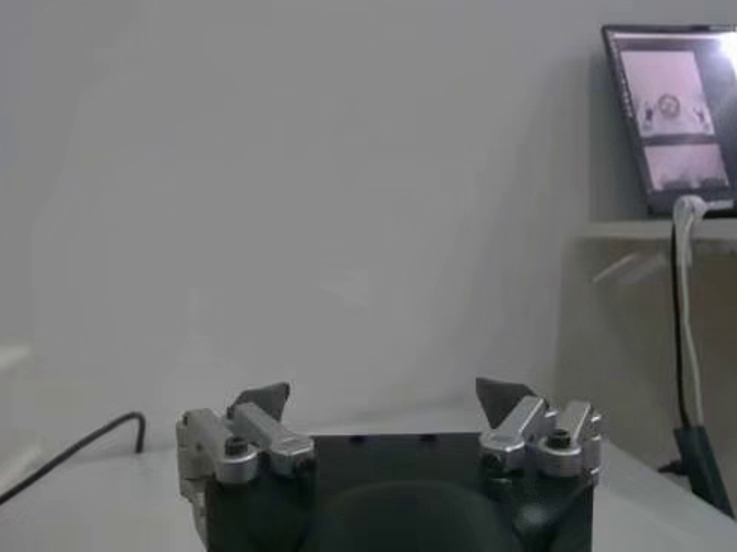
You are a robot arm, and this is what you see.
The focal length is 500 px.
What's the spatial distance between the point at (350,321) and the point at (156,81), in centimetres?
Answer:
Roughly 34.6 cm.
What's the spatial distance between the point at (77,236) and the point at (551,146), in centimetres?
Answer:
Roughly 57.7 cm.
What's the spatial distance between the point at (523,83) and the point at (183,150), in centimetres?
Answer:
Roughly 42.0 cm.
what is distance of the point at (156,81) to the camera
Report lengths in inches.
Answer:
About 21.1 in from the camera.
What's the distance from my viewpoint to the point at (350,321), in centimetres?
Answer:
Roughly 61.3 cm.
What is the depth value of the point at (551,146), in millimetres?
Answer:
Estimated at 642 mm.
